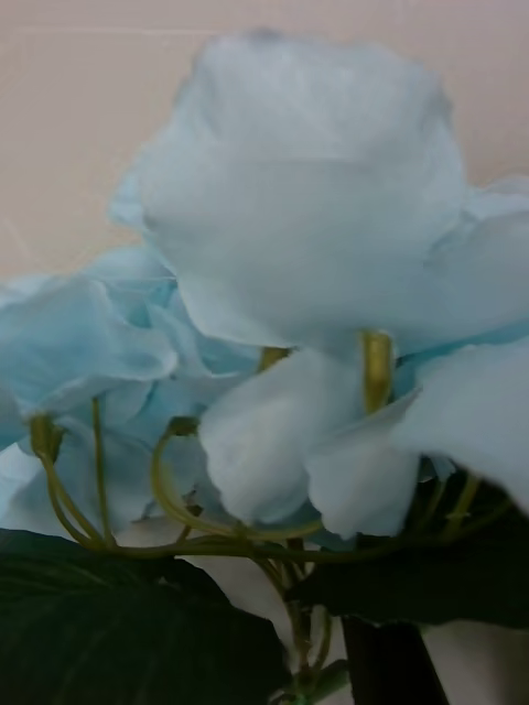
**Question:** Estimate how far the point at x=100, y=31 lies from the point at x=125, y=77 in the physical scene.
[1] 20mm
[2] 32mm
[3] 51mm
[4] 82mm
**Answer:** 1

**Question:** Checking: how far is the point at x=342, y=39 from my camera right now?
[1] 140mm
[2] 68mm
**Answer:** 1

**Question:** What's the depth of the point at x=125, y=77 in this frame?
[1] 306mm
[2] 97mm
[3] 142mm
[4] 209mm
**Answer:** 3

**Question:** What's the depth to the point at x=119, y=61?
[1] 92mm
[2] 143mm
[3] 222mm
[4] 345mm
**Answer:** 2

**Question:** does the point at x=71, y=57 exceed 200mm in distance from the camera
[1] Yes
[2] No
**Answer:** 2

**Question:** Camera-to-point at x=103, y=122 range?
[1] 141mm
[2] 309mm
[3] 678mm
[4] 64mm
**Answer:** 1

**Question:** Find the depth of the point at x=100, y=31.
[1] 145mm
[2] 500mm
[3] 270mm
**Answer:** 1

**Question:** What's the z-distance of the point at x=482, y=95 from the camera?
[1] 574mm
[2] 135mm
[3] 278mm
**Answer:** 2

